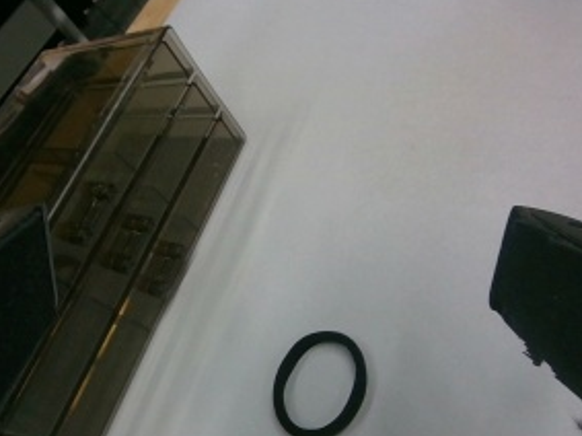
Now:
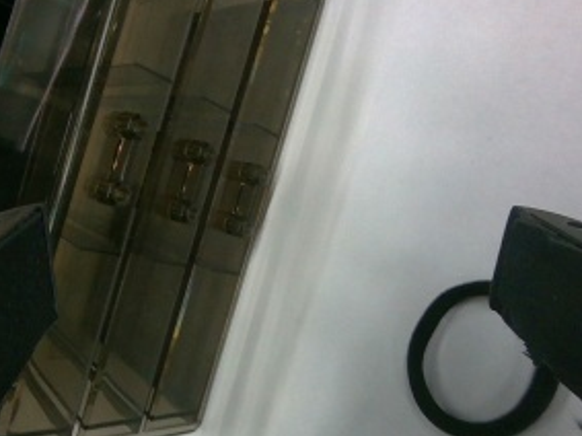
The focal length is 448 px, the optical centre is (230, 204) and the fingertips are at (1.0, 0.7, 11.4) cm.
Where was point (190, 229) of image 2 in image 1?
[125, 279]
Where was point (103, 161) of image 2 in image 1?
[75, 214]
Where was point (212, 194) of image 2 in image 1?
[145, 259]
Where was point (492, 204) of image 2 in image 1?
[343, 280]
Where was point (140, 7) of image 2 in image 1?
[126, 119]
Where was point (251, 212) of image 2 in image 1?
[170, 279]
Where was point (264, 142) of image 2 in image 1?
[187, 231]
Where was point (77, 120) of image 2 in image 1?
[68, 178]
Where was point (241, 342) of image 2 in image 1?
[142, 390]
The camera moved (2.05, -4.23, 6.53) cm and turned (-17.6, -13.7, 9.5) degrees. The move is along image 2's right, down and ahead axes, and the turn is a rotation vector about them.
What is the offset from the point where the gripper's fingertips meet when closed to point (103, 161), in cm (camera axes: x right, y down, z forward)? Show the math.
In image 1: (75, 214)
Lens distortion: small
Without the rotation = (75, 214) rotated by (17.6, 13.7, -9.5) degrees = (177, 93)
Disparity in x = 177 − 103 = 74 px
Pixels from centre = 177 − 230 = -53 px
Depth = (focal length × move right − pixels from centre × move ahead) ÷ disparity = (448 × 2.05 − (-53) × 6.53) ÷ 74 = (918.4 − (-346.09)) ÷ 74 = 1264.49 ÷ 74 = 17.1 cm
Right of the camera = (x − centre x) × depth ÷ focal length = (103 − 230) × 17.1 ÷ 448 = -4.8 cm
Down from the camera = (y − centre y) × depth ÷ focal length = (161 − 204) × 17.1 ÷ 448 = -1.6 cm
From the fingertips = (right, down, depth) − fingertips = (-4.8, -1.6, 17.1) − (1.0, 0.7, 11.4) = (-5.8, -2.3, 5.7) cm
Would the fingertips close on that exact spot? no
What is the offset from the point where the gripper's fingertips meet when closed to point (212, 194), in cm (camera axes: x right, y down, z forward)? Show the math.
In image 1: (145, 259)
Lens distortion: small
Without the rotation = (145, 259) rotated by (17.6, 13.7, -9.5) degrees = (252, 125)
Disparity in y = 125 − 194 = -69 px
Pixels from centre = 125 − 204 = -79 px
Depth = (focal length × move down − pixels from centre × move ahead) ÷ disparity = (448 × (-4.23) − (-79) × 6.53) ÷ (-69) = (-1895.04 − (-515.87)) ÷ (-69) = -1379.17 ÷ (-69) = 20.0 cm
Right of the camera = (x − centre x) × depth ÷ focal length = (212 − 230) × 20.0 ÷ 448 = -0.8 cm
Down from the camera = (y − centre y) × depth ÷ focal length = (194 − 204) × 20.0 ÷ 448 = -0.4 cm
From the fingertips = (right, down, depth) − fingertips = (-0.8, -0.4, 20.0) − (1.0, 0.7, 11.4) = (-1.8, -1.1, 8.6) cm
Would the fingertips close on that exact spot? no
